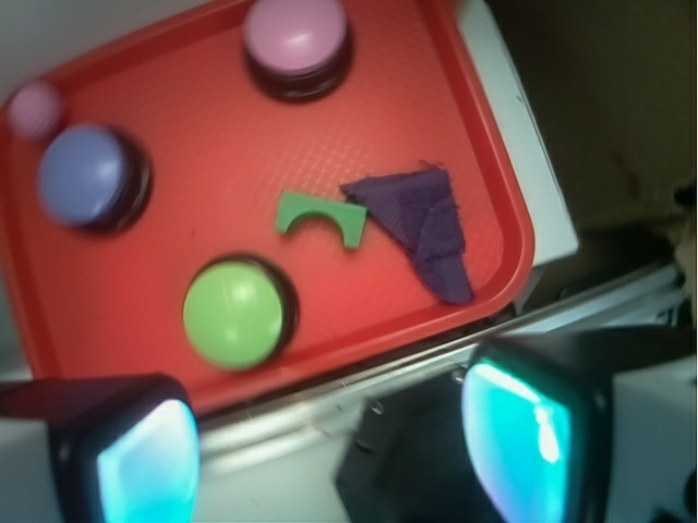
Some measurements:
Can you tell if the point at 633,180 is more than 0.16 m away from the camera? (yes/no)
yes
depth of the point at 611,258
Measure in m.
roughly 0.264 m
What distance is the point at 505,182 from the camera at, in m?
roughly 0.257 m
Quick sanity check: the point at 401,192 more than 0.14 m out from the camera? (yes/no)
yes
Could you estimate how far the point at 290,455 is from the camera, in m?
roughly 0.264 m
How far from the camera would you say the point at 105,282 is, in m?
roughly 0.283 m
